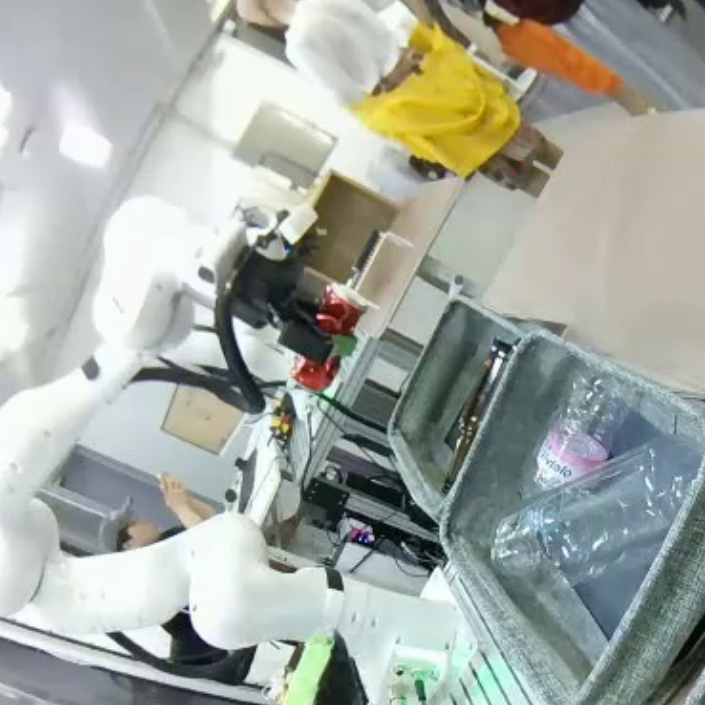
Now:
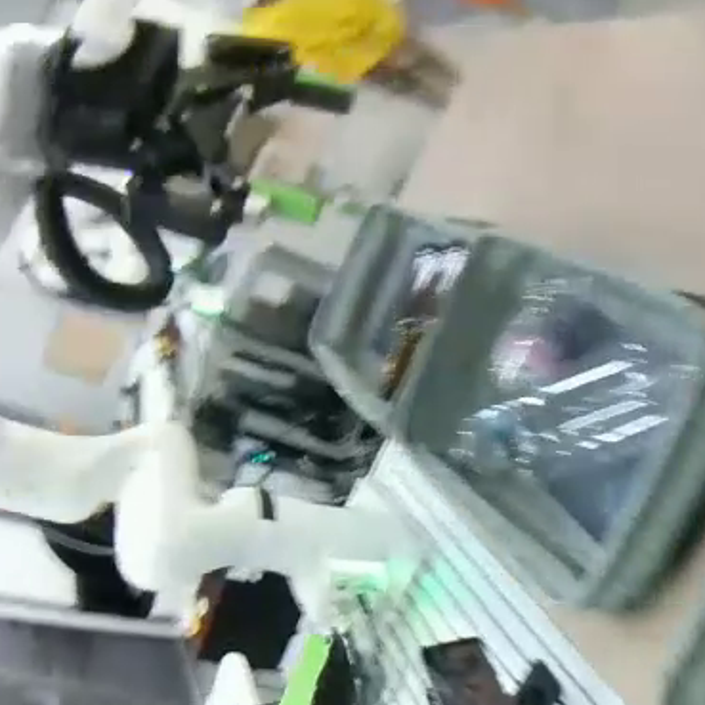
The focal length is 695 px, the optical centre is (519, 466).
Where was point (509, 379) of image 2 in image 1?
[553, 480]
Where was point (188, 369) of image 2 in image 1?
[299, 447]
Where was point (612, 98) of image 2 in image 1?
[671, 196]
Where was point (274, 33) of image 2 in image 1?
[388, 121]
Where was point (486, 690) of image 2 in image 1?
out of view
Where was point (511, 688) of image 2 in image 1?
out of view
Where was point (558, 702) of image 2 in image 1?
out of view
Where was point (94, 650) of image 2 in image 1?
out of view
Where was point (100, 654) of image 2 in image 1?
out of view
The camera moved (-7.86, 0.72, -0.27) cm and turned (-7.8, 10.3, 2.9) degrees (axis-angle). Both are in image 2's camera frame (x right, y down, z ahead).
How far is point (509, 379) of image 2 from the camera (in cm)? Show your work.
Match in image 1: (553, 480)
Lens distortion: small
With the camera's turn undone = (553, 480) rotated by (7.8, -10.3, -2.9) degrees = (425, 386)
Parallax in x = 425 − 509 = -84 px
Pixels from centre = 425 − 519 = -94 px
Depth = (focal length × move right − pixels from centre × move ahead) ÷ parallax = (695 × (-7.86) − (-94) × (-0.27)) ÷ (-84) = (-5462.7 − 25.38) ÷ (-84) = -5488.08 ÷ (-84) = 65.3 cm
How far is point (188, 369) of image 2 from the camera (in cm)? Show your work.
Match in image 1: (299, 447)
Lens distortion: too large to triangulate
Depth by eye ≈ 222.1 cm
